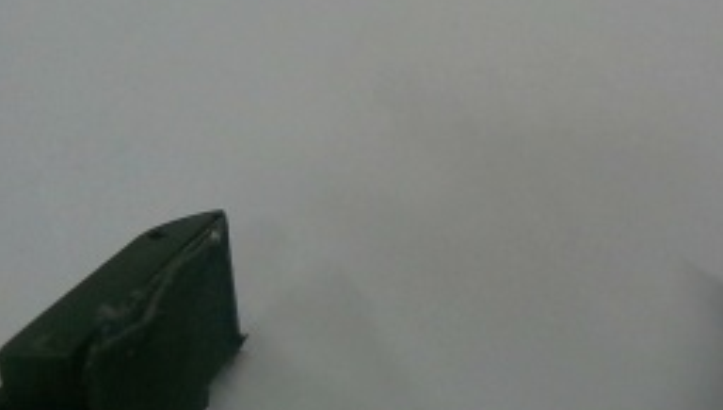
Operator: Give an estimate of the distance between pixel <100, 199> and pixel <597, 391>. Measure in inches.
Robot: 3.9 in
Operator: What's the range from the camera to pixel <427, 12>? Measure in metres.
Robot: 0.152 m
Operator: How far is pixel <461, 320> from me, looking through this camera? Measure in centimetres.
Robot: 10.2 cm
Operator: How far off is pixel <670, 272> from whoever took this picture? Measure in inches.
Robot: 4.0 in
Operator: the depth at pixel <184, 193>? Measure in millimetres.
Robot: 126 mm
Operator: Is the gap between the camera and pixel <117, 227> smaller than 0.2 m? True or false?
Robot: true
